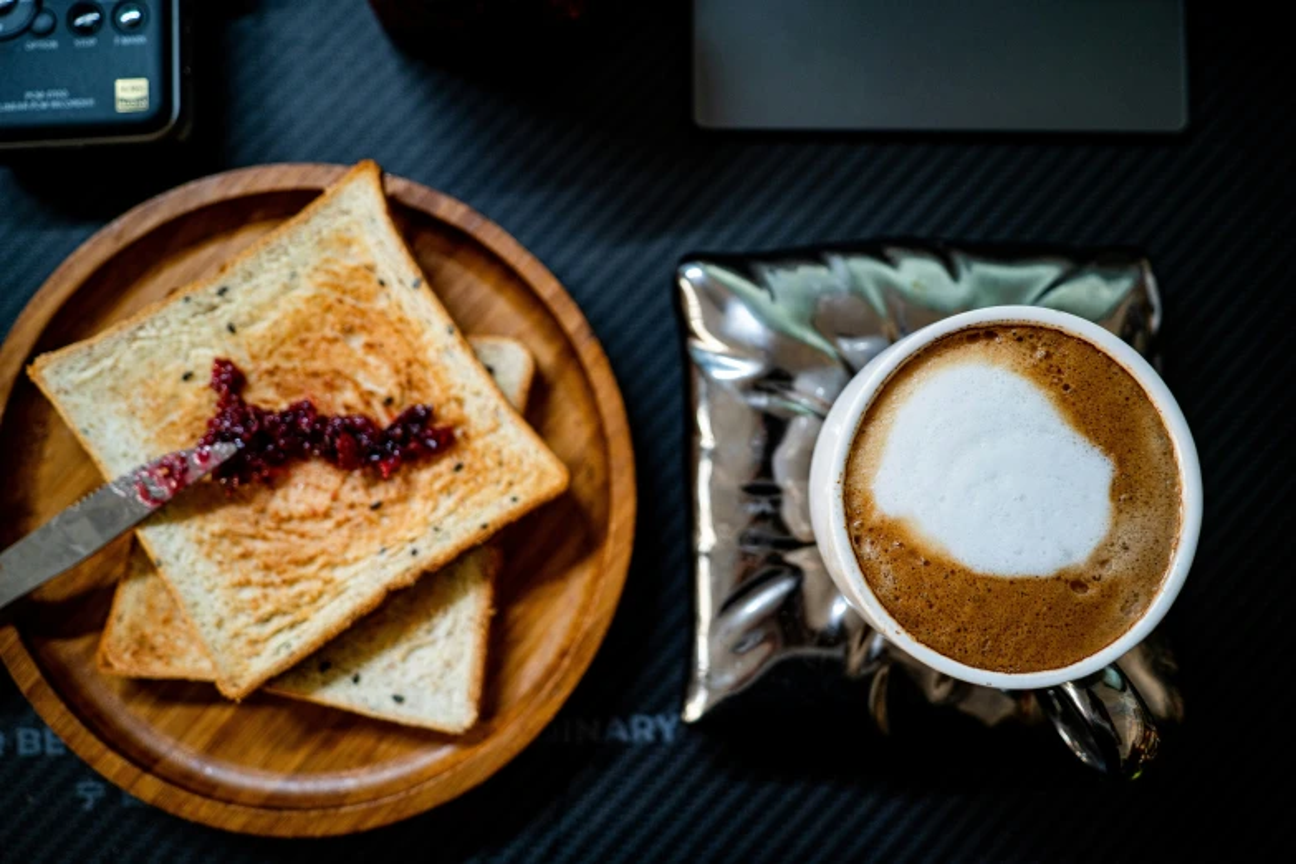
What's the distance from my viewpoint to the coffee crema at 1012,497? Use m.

0.309 m

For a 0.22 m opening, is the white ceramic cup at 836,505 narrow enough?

yep

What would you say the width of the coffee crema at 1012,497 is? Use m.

0.082 m

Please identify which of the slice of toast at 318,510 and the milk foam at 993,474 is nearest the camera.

the milk foam

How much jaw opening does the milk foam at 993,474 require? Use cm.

5.6 cm

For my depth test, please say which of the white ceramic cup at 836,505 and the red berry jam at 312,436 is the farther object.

the red berry jam

